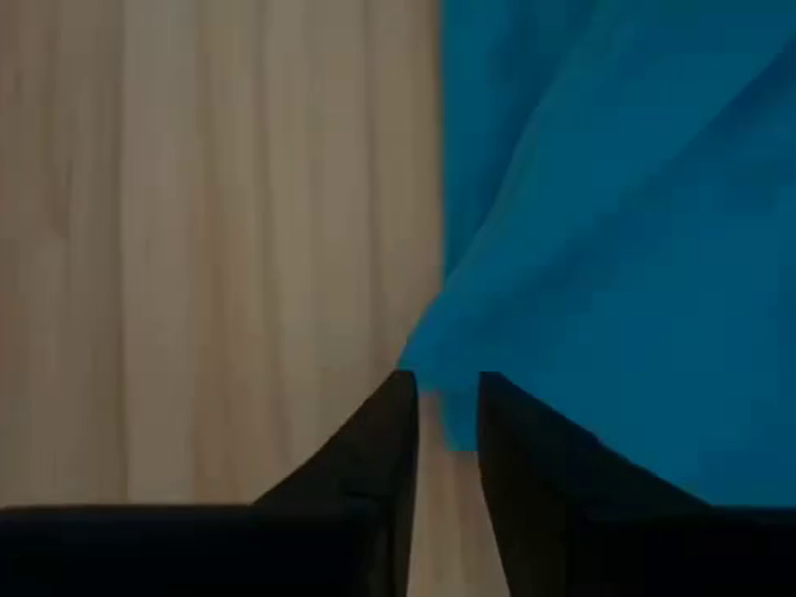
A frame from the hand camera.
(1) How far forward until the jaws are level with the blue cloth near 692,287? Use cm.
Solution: Around 7.4 centimeters forward.
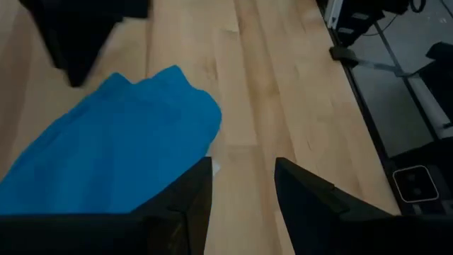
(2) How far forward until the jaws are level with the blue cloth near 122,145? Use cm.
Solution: Around 11.6 centimeters forward.
